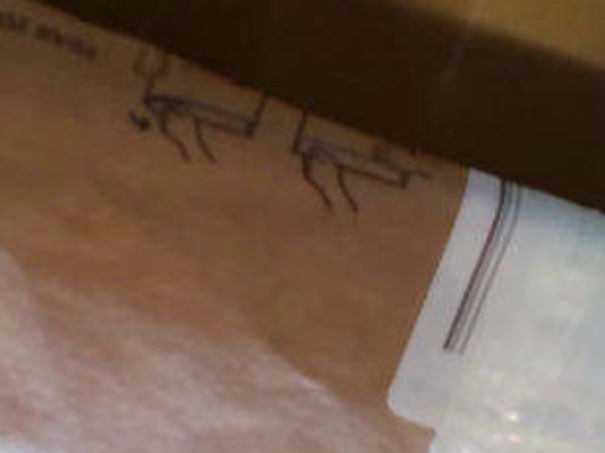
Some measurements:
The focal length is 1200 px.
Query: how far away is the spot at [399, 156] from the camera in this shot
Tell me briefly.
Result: It's 17.5 cm away.
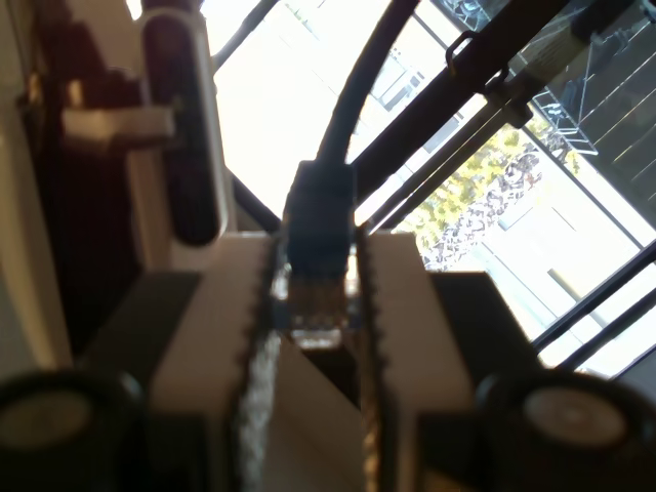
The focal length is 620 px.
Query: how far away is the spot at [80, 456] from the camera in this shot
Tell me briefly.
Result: It's 6.5 cm away.
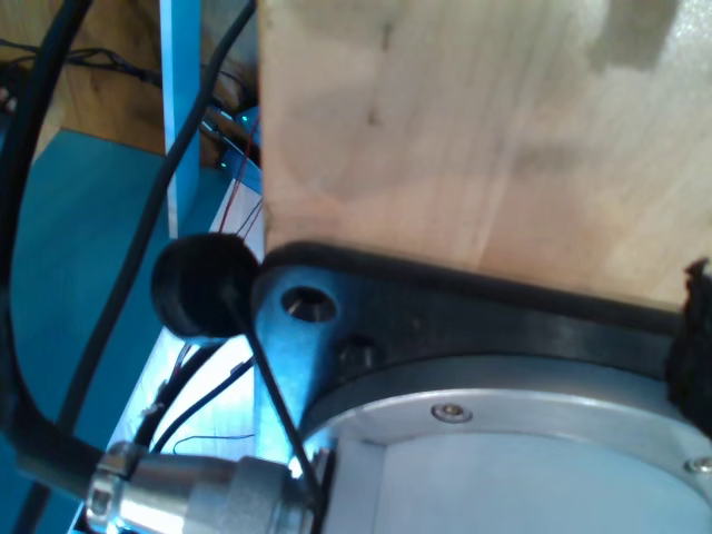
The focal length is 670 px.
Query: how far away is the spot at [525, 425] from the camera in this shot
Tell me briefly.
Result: It's 14.1 cm away.
